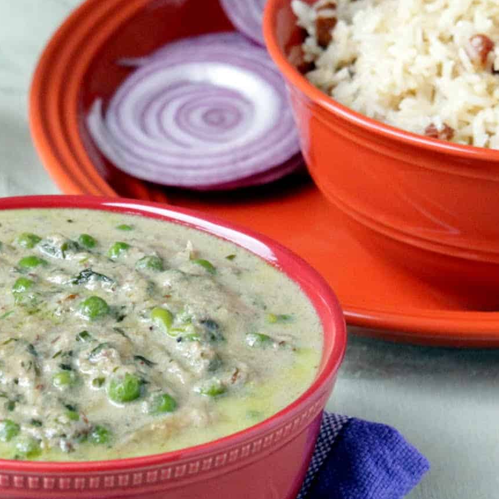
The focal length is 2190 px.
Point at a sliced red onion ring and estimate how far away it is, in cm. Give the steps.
Position in the image: (200, 117)
Edges: (87, 122), (291, 115)
Size in pixels = sqrt((291 - 87)^2 + (122 - 115)^2) = 204 px
Actual size: about 7.1 cm
Distance from the camera = focal length * actual size / size in pixels = 2190 * 7.1 / 204 = 76.2 cm
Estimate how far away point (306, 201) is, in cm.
74.2
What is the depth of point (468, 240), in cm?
65.6
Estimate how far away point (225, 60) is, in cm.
78.6
